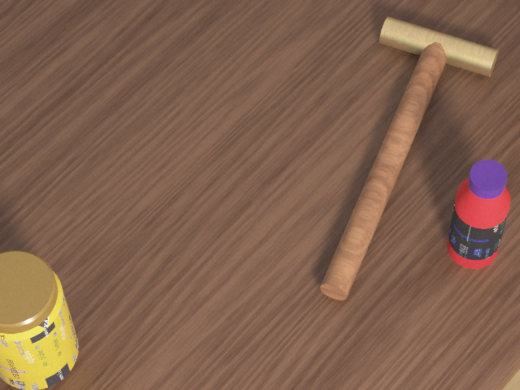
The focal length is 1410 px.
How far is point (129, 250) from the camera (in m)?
1.25
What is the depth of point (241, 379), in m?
1.18
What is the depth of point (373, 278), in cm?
122.8
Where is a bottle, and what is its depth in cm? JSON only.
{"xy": [479, 215], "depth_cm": 115.8}
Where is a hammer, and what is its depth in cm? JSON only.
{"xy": [399, 137], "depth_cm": 127.3}
